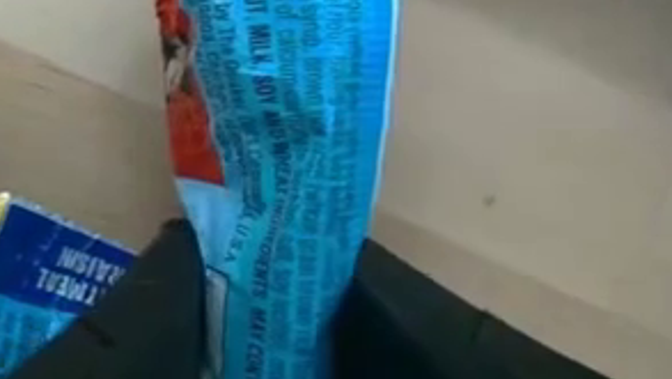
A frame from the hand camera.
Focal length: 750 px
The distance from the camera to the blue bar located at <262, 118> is 0.083 m.
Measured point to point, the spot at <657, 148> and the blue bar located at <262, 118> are 0.062 m apart.
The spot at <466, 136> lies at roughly 0.112 m from the camera.
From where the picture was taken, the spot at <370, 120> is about 0.086 m away.
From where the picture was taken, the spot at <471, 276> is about 0.116 m away.
